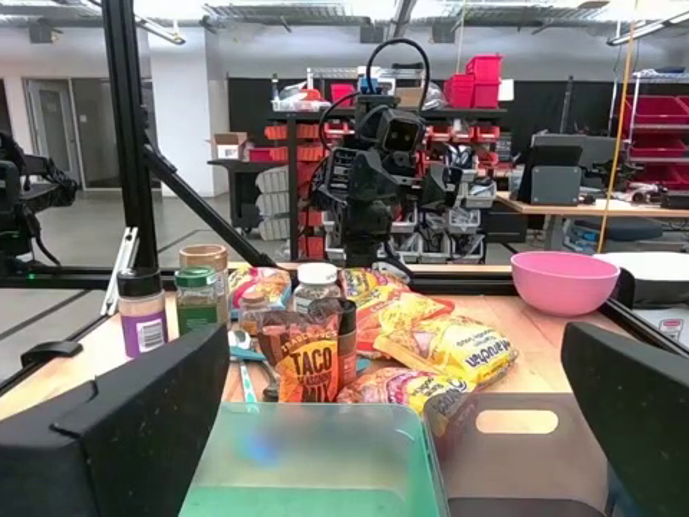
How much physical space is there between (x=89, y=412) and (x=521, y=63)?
18.807 ft

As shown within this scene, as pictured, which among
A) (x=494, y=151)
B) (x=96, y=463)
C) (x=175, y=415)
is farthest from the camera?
(x=494, y=151)

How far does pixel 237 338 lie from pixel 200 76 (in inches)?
217.75

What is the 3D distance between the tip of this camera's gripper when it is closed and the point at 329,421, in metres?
0.245

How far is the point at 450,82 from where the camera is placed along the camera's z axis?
2.300m

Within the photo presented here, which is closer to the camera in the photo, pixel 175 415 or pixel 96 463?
pixel 96 463

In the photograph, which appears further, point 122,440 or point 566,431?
point 566,431

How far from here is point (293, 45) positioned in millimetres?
5284

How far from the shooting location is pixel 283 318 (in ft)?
1.296

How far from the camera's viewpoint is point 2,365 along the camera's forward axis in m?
2.221

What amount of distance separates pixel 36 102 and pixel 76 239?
2.112 m

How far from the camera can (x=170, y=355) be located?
3.36 inches

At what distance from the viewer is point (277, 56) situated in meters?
5.322

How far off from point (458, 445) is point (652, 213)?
2.308m

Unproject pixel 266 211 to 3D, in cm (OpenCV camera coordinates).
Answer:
(-49.4, -29.5, 296.3)

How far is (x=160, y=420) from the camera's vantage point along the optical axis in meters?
0.077

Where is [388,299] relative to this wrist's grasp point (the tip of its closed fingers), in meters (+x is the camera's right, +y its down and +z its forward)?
(0.044, 0.033, 0.486)

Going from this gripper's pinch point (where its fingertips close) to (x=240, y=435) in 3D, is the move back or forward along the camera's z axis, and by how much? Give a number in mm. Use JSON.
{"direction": "forward", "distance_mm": 229}

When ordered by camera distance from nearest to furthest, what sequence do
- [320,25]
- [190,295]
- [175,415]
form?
[175,415] < [190,295] < [320,25]

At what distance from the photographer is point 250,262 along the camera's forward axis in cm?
76.7

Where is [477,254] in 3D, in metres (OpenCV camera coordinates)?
(0.682, -0.018, 2.383)

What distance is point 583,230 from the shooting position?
3189mm

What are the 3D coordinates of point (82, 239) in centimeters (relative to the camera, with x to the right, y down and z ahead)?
(-232.0, -17.1, 413.1)

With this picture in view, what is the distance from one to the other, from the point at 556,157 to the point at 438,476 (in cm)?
222.5

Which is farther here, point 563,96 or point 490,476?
point 563,96

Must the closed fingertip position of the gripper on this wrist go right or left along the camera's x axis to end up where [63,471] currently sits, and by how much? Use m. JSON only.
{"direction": "left", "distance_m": 0.045}

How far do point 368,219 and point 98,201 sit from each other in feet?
18.722
